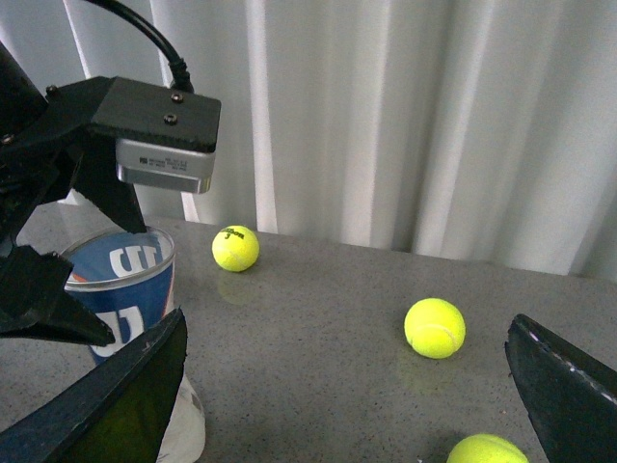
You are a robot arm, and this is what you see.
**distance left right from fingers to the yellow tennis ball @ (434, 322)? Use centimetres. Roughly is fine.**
13 centimetres to the right

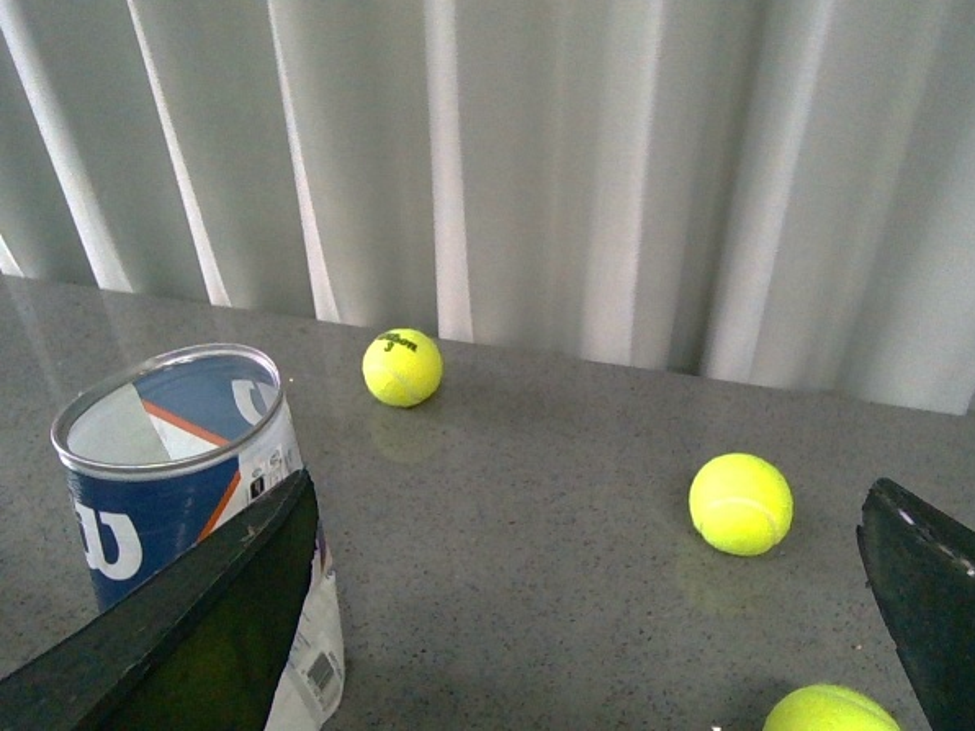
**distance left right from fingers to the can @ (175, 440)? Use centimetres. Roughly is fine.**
14 centimetres to the left

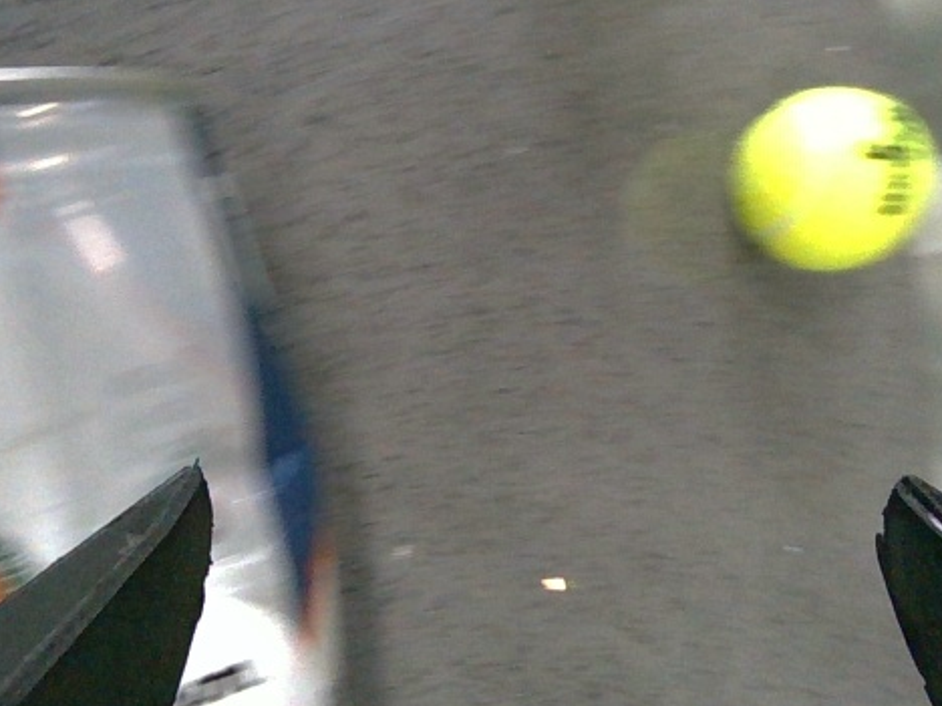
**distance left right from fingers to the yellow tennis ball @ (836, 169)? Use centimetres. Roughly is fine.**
12 centimetres to the right

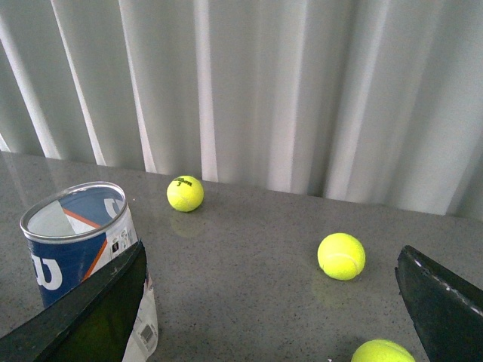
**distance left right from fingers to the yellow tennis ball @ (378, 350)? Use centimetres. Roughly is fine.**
13 centimetres to the right

